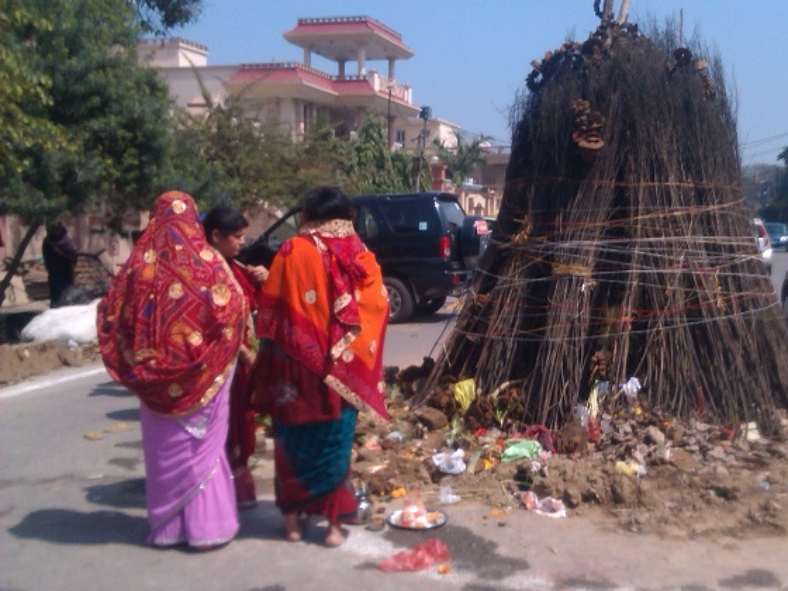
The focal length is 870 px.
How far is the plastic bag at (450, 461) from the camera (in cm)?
548.0
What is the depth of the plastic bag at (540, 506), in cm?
500.8
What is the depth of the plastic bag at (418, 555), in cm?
436.3
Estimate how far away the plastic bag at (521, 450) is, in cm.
559.0
